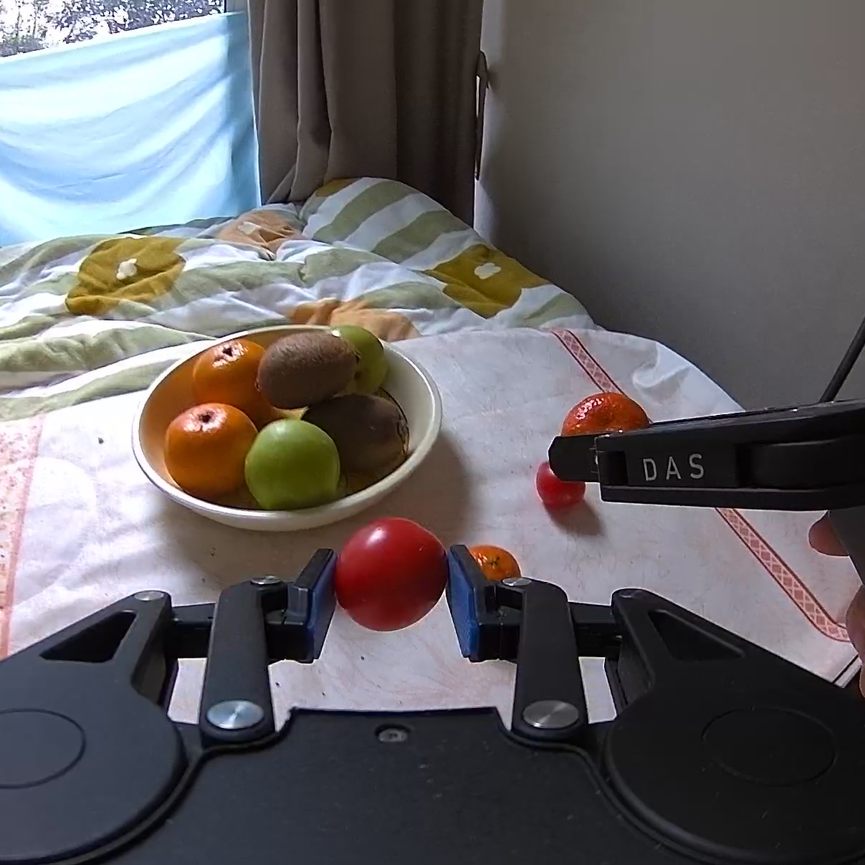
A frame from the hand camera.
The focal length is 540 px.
If the photo were mistakenly rotated 180 degrees and then flipped top-to-bottom, which side of centre would the green fruit at (292, 461) be on, left or right?
Answer: right
Gust hitting the green fruit at (292, 461) on its centre-facing side: would it move left or right in the photo?
Answer: left
